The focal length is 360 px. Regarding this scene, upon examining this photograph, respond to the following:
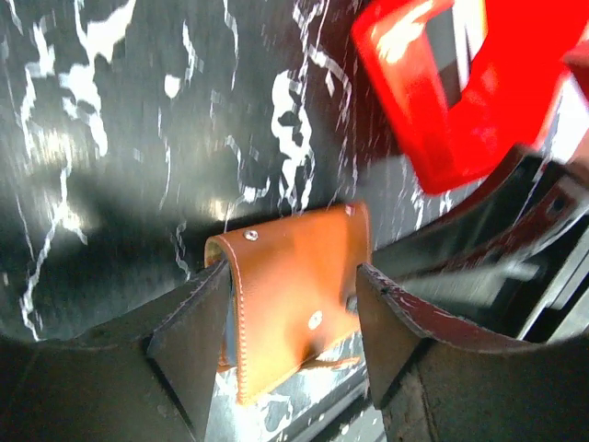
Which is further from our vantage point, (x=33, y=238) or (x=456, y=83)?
(x=456, y=83)

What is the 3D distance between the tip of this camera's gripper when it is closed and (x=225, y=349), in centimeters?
4.8

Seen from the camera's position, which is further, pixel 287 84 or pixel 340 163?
pixel 340 163

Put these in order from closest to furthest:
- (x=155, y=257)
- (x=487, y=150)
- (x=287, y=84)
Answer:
(x=155, y=257) → (x=287, y=84) → (x=487, y=150)

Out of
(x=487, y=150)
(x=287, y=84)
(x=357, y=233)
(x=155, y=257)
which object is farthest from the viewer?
(x=487, y=150)

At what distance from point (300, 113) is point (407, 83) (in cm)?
5.6

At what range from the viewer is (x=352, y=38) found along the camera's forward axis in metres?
0.20

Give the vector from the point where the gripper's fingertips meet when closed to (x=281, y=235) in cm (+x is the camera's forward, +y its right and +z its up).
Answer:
(2.0, -0.5, 1.4)

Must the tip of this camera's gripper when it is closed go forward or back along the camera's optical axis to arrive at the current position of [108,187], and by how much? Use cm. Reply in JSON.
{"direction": "back", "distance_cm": 2.2}

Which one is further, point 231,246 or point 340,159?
point 340,159

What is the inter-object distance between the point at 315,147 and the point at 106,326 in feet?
0.47

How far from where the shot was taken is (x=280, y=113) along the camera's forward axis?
0.572 feet

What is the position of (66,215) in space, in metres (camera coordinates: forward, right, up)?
(0.119, -0.077, 0.003)

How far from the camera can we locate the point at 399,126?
20.3 cm

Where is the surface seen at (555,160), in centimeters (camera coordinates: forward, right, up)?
(17.6, 12.9, 3.2)

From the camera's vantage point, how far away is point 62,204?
118 millimetres

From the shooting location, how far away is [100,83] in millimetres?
119

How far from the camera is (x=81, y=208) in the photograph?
12.2cm

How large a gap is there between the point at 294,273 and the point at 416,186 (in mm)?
152

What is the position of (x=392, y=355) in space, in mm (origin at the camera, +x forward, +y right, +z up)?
(92, 25, -34)

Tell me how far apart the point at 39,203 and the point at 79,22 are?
0.06 meters

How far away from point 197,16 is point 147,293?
0.363ft

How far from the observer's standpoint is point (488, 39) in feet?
0.91

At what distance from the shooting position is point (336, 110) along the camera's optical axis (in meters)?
0.20

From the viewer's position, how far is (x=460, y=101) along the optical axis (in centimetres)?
26.1

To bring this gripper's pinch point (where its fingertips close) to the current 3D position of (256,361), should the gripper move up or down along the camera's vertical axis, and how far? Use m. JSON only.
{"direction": "down", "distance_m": 0.042}

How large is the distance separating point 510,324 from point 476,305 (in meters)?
0.02
